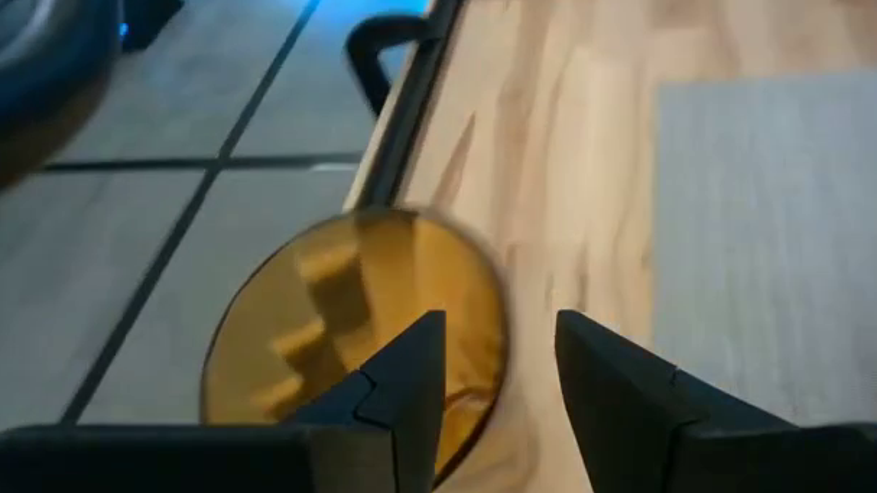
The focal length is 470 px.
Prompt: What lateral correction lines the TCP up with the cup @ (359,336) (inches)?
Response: left: 1.7 in

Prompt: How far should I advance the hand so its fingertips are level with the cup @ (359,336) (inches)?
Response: 1.3 in

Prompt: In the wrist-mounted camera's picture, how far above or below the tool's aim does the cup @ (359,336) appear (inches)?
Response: down: 0.8 in

